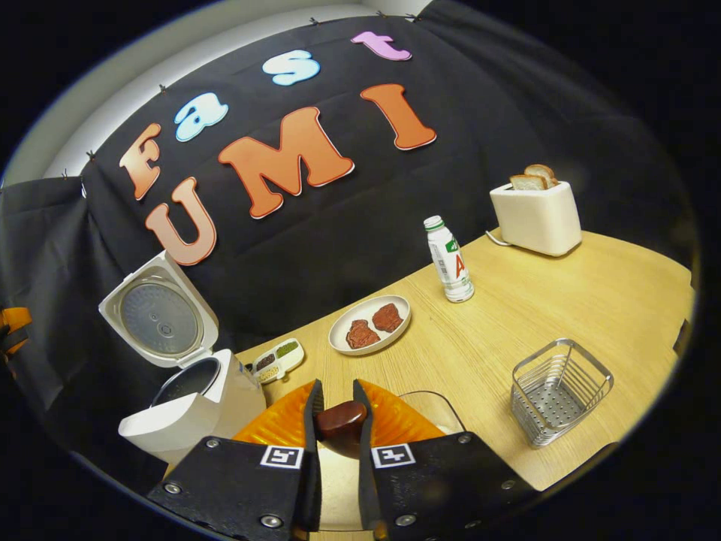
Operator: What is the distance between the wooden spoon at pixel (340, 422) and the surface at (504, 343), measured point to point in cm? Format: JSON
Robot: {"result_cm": 28.9}
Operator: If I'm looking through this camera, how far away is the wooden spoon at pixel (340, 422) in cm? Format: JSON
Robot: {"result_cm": 8.8}
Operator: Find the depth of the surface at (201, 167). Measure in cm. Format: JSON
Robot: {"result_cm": 64.1}
